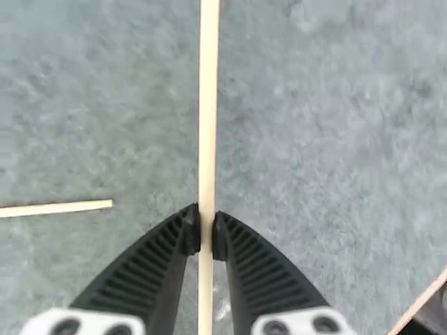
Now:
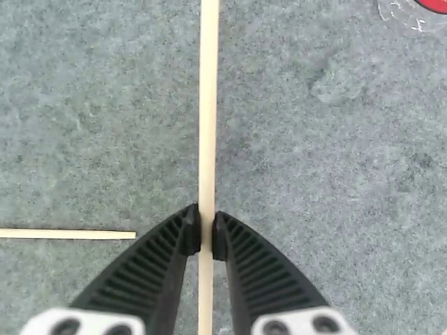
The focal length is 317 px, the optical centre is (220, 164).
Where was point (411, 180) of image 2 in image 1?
[409, 111]
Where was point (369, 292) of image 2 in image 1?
[365, 235]
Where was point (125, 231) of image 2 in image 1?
[101, 199]
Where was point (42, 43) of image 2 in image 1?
out of view
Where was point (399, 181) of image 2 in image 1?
[395, 115]
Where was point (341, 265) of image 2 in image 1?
[334, 211]
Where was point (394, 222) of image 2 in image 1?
[391, 160]
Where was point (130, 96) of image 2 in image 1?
[83, 51]
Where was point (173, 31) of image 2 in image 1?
out of view
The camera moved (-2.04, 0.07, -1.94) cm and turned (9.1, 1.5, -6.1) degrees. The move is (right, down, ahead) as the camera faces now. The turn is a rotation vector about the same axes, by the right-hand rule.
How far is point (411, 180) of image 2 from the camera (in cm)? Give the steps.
Same point in image 1: (409, 111)
Lens distortion: small
With the camera's turn undone = (409, 111) rotated by (-9.1, -1.5, 6.1) degrees = (398, 182)
Shift in x = 398 - 411 = -13 px
Pixels from centre = 398 - 220 = 178 px
Depth = (focal length · move right - pixels from centre · move ahead) / shift = (317 · (-2.04) - 178 · (-1.94)) / (-13) = (-646.68 - (-345.32)) / (-13) = -301.36 / (-13) = 23.2 cm
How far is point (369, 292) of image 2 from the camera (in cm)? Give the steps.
Same point in image 1: (365, 235)
Lens distortion: small
With the camera's turn undone = (365, 235) rotated by (-9.1, -1.5, 6.1) degrees = (351, 305)
Shift in x = 351 - 369 = -18 px
Pixels from centre = 351 - 220 = 131 px
Depth = (focal length · move right - pixels from centre · move ahead) / shift = (317 · (-2.04) - 131 · (-1.94)) / (-18) = (-646.68 - (-254.14)) / (-18) = -392.54 / (-18) = 21.8 cm
